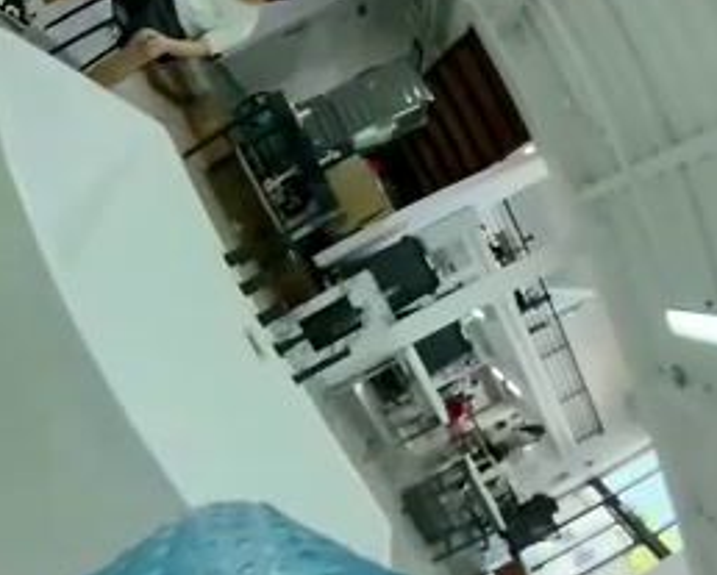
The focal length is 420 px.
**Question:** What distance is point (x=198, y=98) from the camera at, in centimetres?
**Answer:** 345.5 centimetres.

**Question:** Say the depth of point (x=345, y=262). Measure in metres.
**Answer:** About 3.644 metres from the camera.

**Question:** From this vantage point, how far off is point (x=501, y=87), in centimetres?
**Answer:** Roughly 365.2 centimetres from the viewpoint.

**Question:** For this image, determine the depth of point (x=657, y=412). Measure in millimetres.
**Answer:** That's 3140 millimetres.

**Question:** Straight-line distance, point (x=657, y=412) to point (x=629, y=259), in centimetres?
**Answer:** It's about 151.7 centimetres.

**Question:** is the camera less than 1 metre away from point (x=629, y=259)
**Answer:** No.

